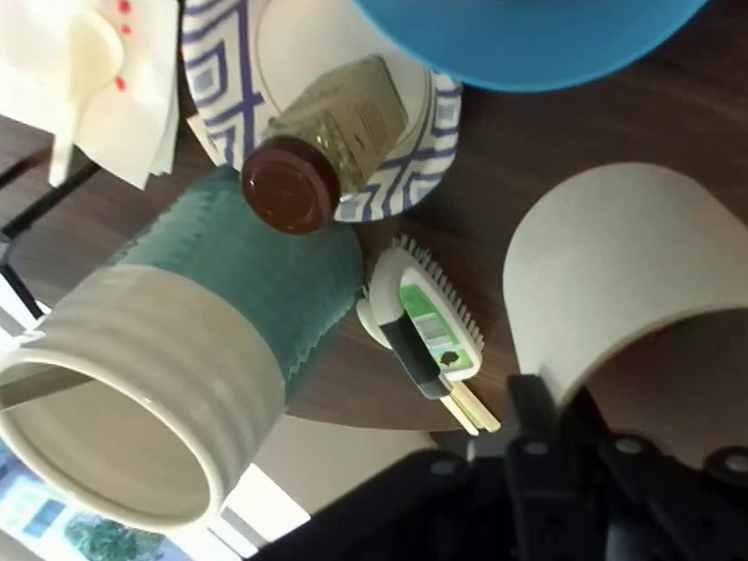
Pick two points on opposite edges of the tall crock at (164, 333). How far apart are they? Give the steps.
Actual size ≈ 12.3 cm
Opposite edges: (82, 280), (284, 411)
Size in pixels = √((284 − 82)² + (411 − 280)²) = 241 px
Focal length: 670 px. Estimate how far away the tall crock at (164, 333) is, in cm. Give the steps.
Depth = focal length × actual size ÷ size in pixels = 670 × 12.3 ÷ 241 = 34.2 cm
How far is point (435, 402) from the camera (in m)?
0.55
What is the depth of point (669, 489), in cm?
10.9
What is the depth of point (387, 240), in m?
0.45
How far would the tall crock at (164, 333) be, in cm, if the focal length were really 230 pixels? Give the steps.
Depth = focal length × actual size ÷ size in pixels = 230 × 12.3 ÷ 241 = 11.7 cm
